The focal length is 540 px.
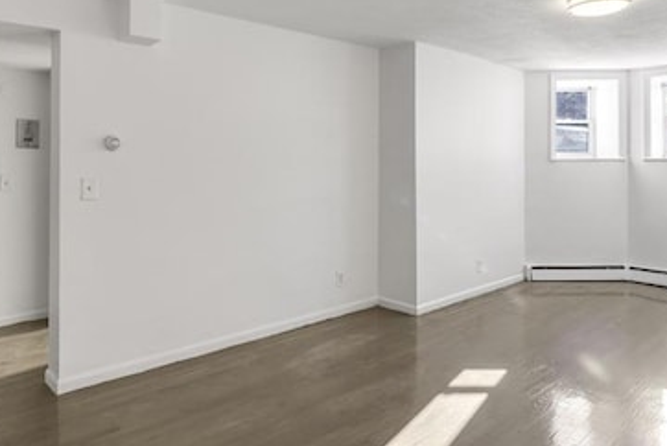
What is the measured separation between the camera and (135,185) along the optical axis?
3.57m

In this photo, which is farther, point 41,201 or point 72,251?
point 41,201

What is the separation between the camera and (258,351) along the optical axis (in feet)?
13.1

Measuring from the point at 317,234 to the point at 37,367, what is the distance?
2.13 m

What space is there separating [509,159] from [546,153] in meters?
0.51

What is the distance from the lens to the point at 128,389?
3.41m

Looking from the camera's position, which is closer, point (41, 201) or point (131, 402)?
point (131, 402)

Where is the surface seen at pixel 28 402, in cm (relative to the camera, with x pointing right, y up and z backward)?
(-168, -97, -328)

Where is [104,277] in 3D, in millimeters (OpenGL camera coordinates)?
(-1396, -315, -3506)

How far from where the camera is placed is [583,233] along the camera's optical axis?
5.96m

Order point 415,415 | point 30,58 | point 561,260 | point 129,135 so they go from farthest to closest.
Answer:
point 561,260, point 30,58, point 129,135, point 415,415

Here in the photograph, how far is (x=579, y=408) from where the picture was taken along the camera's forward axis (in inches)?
118

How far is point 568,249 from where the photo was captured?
5993 mm

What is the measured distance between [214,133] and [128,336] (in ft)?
4.71

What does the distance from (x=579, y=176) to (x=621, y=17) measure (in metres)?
2.55

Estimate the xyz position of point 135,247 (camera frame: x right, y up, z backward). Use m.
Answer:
(-1.25, -0.14, -3.61)

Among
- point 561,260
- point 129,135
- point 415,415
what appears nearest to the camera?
point 415,415

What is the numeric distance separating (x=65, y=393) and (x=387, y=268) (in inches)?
105

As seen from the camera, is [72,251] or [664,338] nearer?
[72,251]

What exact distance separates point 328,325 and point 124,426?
1906 millimetres

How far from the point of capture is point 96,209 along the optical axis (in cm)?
344

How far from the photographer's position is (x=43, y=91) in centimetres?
484

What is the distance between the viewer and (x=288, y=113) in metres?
4.29
